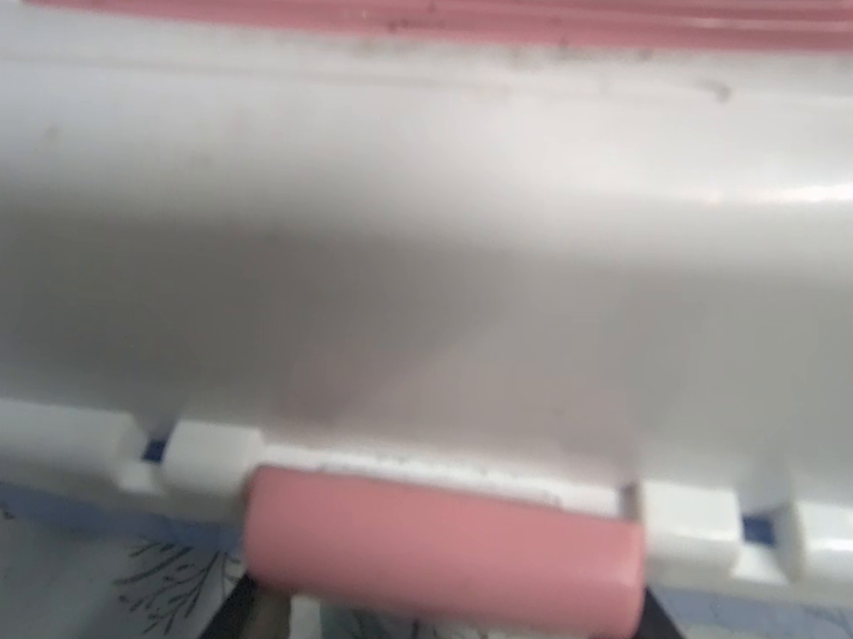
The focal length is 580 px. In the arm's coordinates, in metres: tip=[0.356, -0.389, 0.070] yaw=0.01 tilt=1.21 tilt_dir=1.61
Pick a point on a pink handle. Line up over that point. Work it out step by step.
Pink handle: at (534, 564)
Going straight down, the gripper lands at: (431, 579)
Error right in the image ≈ 0.013 m
Error up in the image ≈ -0.008 m (as if seen from straight overhead; perspective puts the point's pixel above the landing spot)
Image right, in the arm's axes = (cos(yaw), sin(yaw)) = (cos(0.01), sin(0.01)) = (1.000, 0.010)
Image up, in the arm's axes = (-sin(yaw), cos(yaw)) = (-0.010, 1.000)
Move = error right * image right + error up * image up = 0.013 * (1.000, 0.010) + (-0.008) * (-0.010, 1.000) = (0.013, -0.008) m
Goal = tip + move = (0.356, -0.389) + (0.013, -0.008) = (0.369, -0.397) m
Distance to move = sqrt(0.013^2 + (-0.008)^2) = 0.015 m
Lined up to begin with (within 0.02 m)? 0.015 < 0.02, so yes
